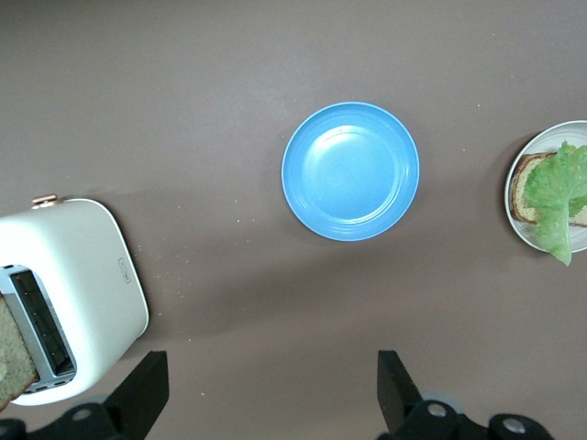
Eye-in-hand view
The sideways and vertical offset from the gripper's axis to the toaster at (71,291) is 24 cm to the left and 3 cm down.
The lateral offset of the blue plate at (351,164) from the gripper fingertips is 9 cm to the right.
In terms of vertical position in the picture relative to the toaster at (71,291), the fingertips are further down.
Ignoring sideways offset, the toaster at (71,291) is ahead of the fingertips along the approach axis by 23 cm.
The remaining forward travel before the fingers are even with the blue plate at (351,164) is 37 cm.
